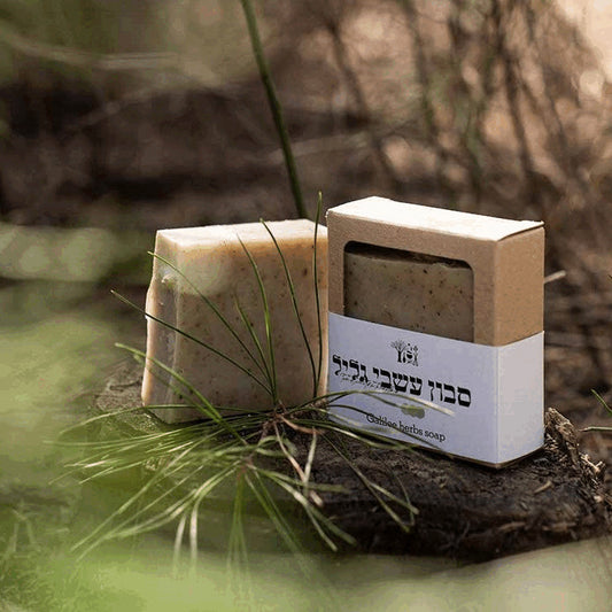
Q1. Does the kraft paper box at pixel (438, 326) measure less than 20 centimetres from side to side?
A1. yes

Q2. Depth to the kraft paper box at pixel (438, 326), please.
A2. approximately 69.5 centimetres

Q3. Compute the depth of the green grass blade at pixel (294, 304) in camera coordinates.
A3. approximately 72.9 centimetres

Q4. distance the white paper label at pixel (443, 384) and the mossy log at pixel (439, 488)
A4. approximately 3.8 centimetres

